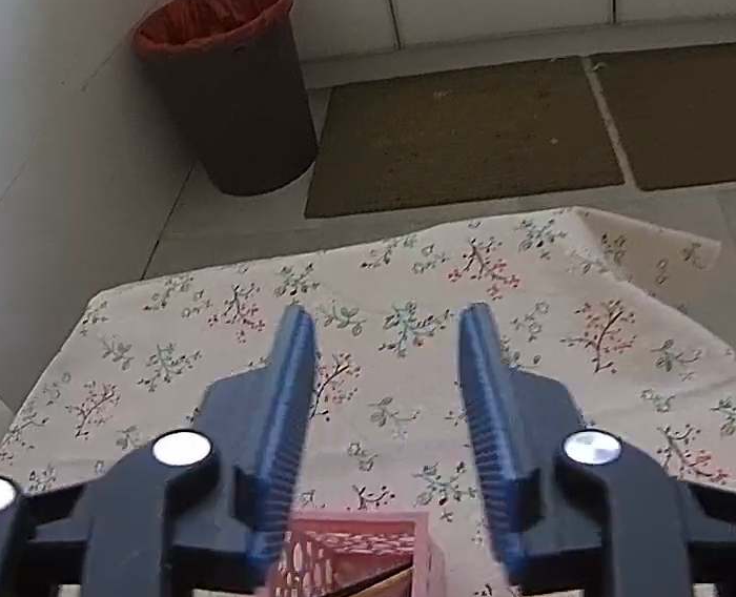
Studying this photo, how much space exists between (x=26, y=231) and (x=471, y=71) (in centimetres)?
85.7

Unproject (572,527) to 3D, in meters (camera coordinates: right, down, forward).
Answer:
(0.023, 0.028, 0.071)

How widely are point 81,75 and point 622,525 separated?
0.944 metres

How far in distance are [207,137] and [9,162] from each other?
36.6 cm

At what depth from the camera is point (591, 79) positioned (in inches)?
42.97

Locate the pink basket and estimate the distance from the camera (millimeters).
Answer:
(343,568), 350 millimeters

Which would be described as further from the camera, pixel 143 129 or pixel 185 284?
pixel 143 129

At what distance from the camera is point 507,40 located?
111.6cm

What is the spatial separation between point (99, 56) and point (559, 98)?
78.2 centimetres

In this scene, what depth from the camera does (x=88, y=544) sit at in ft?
0.229

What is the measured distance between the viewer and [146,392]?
505 mm

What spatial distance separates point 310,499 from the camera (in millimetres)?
423

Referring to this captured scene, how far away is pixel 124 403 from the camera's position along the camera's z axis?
503mm

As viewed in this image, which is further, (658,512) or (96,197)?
(96,197)

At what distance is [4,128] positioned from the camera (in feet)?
2.229

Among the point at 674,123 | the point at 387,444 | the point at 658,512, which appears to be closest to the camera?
the point at 658,512

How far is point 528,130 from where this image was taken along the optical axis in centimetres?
103.3

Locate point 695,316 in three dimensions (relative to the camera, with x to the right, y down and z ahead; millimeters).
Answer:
(403, 37, 734)
